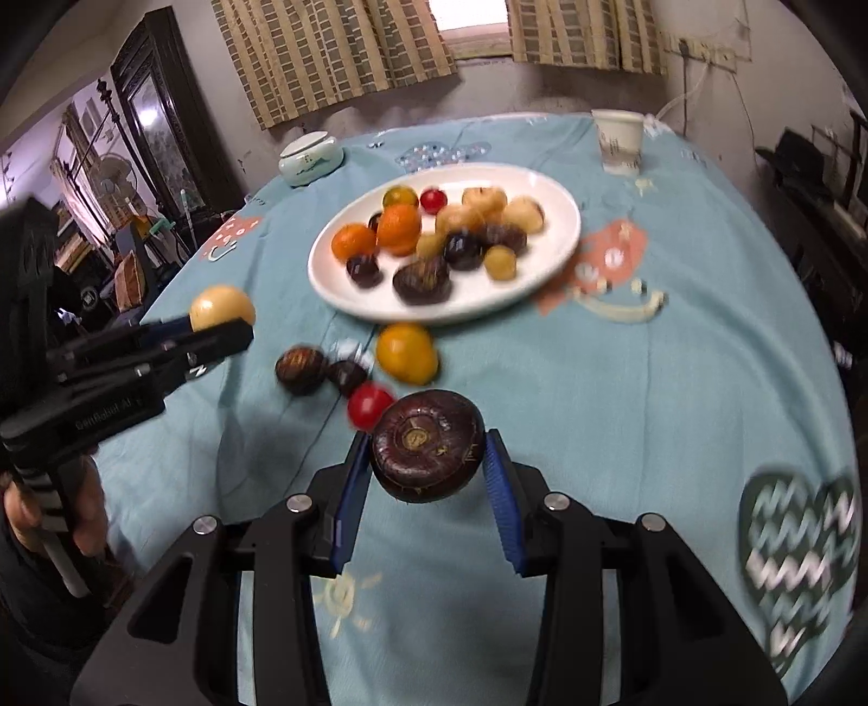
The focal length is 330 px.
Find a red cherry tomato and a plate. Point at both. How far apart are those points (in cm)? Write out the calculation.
Red cherry tomato: pixel (368, 405), depth ≈ 18.4 cm
Plate: pixel (559, 216), depth ≈ 26.7 cm
Gap across the image ≈ 21.5 cm
Depth gap = 26.7 − 18.4 = 8.3 cm
Straight-line distance = √(gap across the image² + depth gap²) = √(21.5² + 8.3²) = 23.0 cm
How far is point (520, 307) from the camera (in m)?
0.23
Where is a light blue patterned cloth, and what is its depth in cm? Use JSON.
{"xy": [677, 380], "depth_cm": 16.5}
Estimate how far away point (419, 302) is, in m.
0.24
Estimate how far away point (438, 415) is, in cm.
11.5
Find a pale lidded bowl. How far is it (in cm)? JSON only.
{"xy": [310, 156], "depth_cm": 52.3}
